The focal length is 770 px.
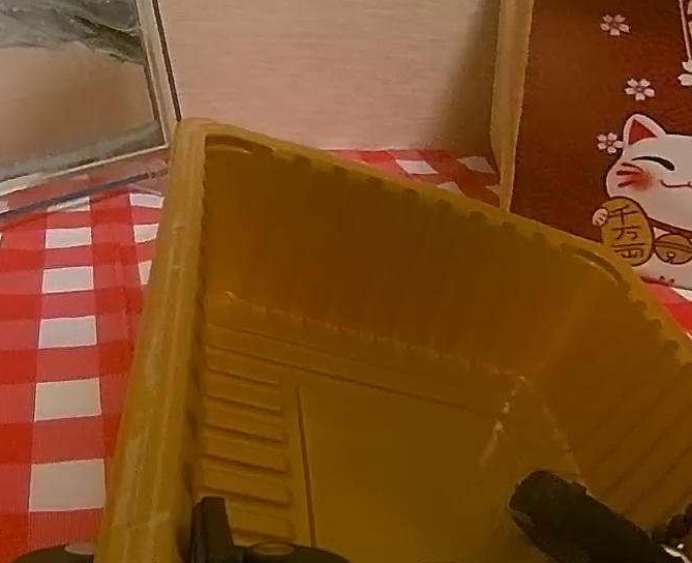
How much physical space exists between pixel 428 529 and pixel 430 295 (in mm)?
110

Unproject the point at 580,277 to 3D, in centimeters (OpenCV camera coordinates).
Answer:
(10.0, -0.2, 31.8)

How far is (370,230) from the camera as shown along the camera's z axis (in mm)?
304

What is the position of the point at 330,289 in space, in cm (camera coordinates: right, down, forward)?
(-0.6, 0.3, 30.8)

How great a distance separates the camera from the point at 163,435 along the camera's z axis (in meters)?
0.12

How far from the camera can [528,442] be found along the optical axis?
0.29 m

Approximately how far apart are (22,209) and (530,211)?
0.32 metres

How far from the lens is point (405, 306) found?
316 mm

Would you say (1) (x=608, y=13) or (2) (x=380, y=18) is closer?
(1) (x=608, y=13)

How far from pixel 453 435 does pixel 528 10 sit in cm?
27.3

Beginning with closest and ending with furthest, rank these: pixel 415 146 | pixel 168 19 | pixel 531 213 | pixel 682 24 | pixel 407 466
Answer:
pixel 407 466, pixel 682 24, pixel 531 213, pixel 168 19, pixel 415 146

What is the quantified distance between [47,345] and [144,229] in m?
0.14

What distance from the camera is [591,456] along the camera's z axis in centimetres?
28.6

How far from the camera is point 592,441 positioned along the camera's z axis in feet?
0.95

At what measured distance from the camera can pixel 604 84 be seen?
1.442 ft

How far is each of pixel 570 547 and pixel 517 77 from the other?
317mm

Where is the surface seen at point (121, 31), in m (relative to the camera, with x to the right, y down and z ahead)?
(-0.147, -0.172, 0.491)

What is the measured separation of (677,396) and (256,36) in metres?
0.45

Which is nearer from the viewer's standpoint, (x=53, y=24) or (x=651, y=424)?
(x=651, y=424)

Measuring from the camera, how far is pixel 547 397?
1.049 ft

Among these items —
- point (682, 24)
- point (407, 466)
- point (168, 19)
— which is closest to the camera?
point (407, 466)

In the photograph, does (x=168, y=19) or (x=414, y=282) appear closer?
(x=414, y=282)

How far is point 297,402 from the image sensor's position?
26.3 centimetres
